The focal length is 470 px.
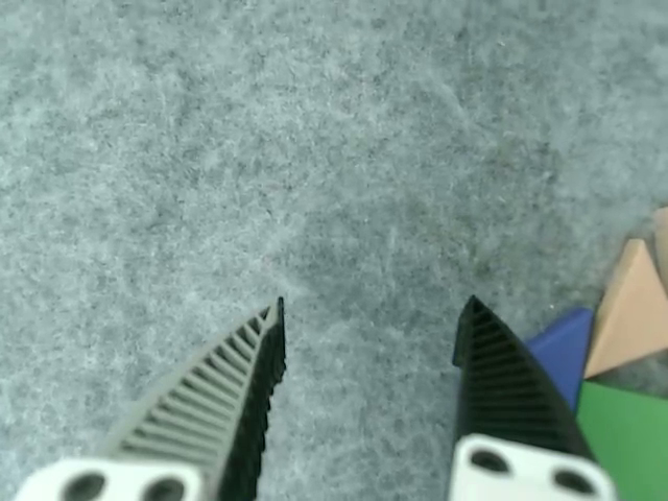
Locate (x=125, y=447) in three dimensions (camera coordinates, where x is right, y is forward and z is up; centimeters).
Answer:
(-3.4, 7.8, -3.2)

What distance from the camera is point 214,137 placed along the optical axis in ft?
0.522

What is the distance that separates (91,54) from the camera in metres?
0.161

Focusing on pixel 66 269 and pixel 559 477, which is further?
pixel 66 269

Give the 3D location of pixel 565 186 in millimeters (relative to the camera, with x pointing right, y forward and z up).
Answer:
(78, 158, 22)

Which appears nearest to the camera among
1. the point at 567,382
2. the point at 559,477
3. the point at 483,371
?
the point at 559,477

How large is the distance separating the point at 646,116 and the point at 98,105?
18.5cm

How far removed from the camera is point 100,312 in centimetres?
15.6

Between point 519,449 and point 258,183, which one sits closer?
point 519,449

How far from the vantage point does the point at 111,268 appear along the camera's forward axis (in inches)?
6.13

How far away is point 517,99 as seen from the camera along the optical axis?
16.0 centimetres

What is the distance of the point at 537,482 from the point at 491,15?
150mm

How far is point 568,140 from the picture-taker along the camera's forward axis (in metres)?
0.159

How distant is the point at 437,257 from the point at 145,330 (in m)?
0.099

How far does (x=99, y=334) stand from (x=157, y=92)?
83 millimetres

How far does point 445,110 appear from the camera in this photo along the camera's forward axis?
16.0 centimetres

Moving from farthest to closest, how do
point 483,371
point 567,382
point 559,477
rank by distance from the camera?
point 567,382 → point 483,371 → point 559,477

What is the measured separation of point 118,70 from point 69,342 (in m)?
0.093

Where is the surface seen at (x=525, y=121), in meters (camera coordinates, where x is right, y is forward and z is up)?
(0.065, 0.160, 0.044)

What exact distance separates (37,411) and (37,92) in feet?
0.351

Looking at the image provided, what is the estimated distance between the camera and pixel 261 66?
0.161 meters

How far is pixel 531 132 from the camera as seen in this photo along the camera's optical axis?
16.0 centimetres

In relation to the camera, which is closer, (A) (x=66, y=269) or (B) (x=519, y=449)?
(B) (x=519, y=449)
